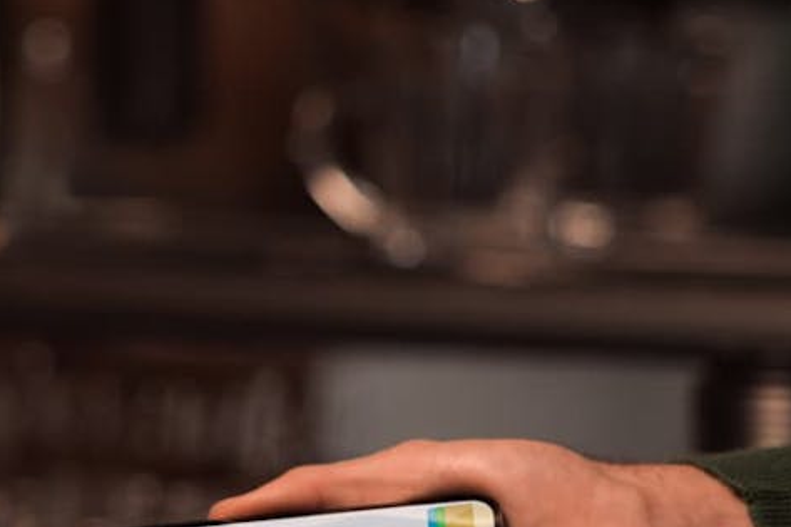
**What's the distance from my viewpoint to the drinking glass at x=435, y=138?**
185 cm

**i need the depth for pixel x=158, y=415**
187 cm

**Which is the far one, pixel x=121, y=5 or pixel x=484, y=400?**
Pixel x=121, y=5

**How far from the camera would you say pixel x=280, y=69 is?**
220 cm

